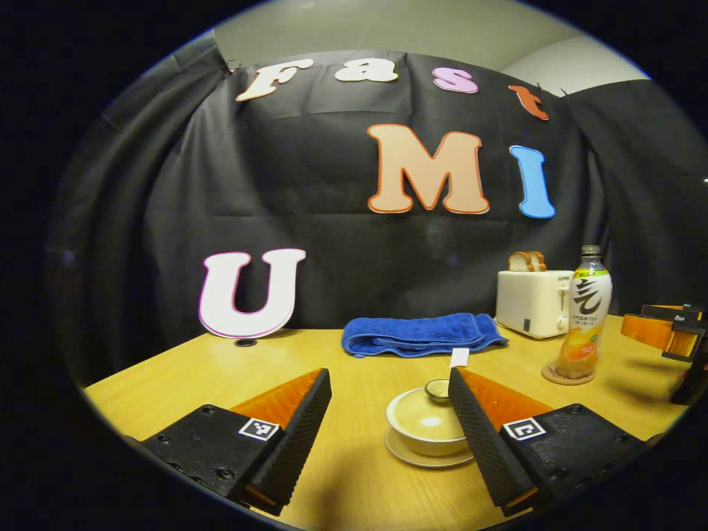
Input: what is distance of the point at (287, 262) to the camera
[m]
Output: 0.746 m
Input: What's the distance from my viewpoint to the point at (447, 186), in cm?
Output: 68.0 cm
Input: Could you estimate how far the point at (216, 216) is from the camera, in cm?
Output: 73.8 cm
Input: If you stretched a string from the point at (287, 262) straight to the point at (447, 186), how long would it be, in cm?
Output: 58.3 cm
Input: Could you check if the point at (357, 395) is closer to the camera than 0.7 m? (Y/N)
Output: Y
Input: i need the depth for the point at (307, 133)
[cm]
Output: 70.8 cm
